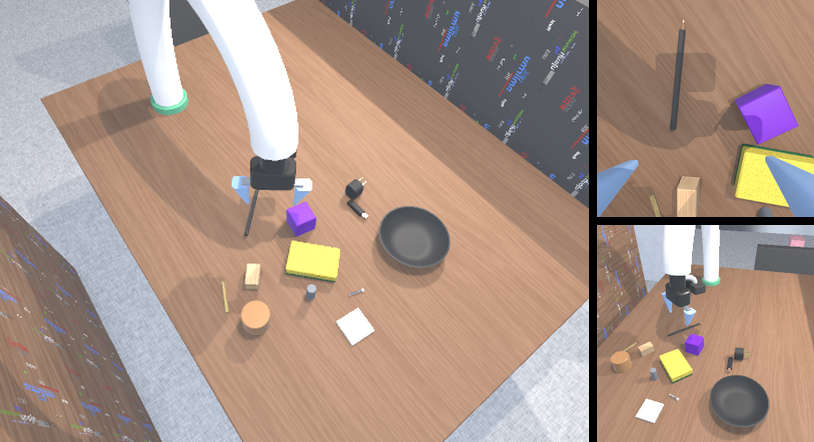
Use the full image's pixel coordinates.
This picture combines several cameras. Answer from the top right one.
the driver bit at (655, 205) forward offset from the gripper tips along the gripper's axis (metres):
0.10
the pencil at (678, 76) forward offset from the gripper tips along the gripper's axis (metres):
0.09
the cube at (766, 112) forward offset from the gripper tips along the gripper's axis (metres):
0.05
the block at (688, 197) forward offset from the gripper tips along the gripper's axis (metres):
0.08
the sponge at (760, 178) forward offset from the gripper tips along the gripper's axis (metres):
0.07
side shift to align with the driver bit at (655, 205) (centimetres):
8 left
